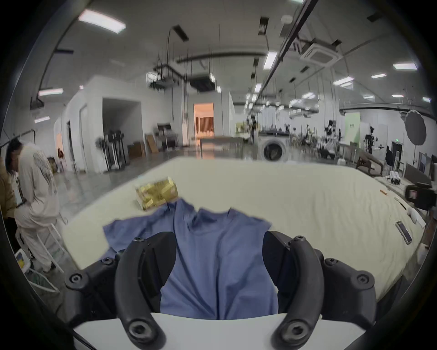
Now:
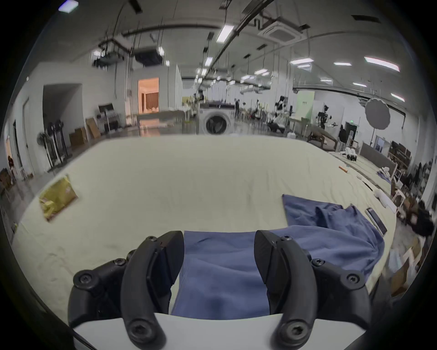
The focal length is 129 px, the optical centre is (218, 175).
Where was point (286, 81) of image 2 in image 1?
[332, 103]
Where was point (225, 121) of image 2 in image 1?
[280, 148]
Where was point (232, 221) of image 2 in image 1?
[304, 220]
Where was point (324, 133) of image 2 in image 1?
[371, 157]
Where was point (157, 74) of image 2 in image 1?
[211, 99]
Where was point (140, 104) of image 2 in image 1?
[195, 126]
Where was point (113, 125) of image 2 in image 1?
[171, 144]
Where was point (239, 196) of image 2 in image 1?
[306, 207]
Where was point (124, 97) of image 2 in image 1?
[181, 119]
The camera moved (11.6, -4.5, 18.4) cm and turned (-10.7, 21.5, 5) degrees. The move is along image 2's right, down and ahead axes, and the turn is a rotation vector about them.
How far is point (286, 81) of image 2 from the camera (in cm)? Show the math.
Same point in image 1: (332, 103)
Lens distortion: too large to triangulate
Depth ~ 532.6 cm
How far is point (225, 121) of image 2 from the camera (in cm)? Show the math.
Same point in image 1: (280, 148)
Lens distortion: too large to triangulate
Depth ~ 204.4 cm
